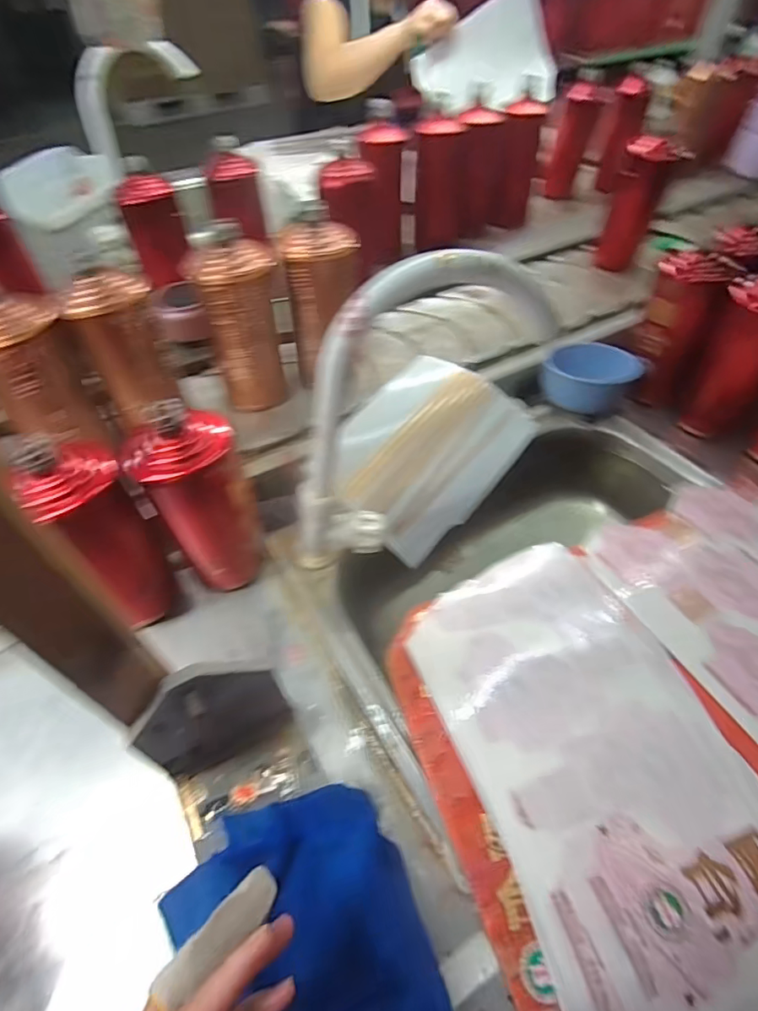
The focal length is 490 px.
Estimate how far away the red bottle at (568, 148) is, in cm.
89.5
